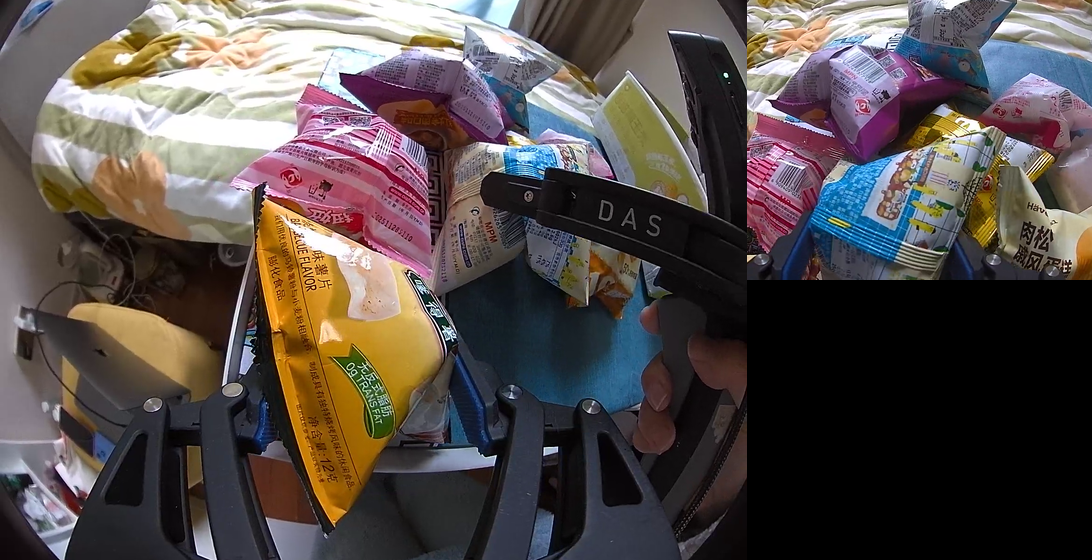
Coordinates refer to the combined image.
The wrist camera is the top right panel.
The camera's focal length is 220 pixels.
The photo places the pink striped bag at [768, 188] at a depth of 12.5 centimeters.
As far as I can tell, the white-and-blue bag at [950, 35] is 16.0 centimeters from the camera.
The range from the camera to the blue table at [1050, 67] is 21.5 centimeters.
Point [971, 108] appears at a camera distance of 18.9 centimeters.
Subtracting the depth of the blue-and-cream bag at [904, 202] from that of the purple bag at [861, 92] gives 4.4 centimeters.
The distance between the lens and point [974, 63] is 17.6 centimeters.
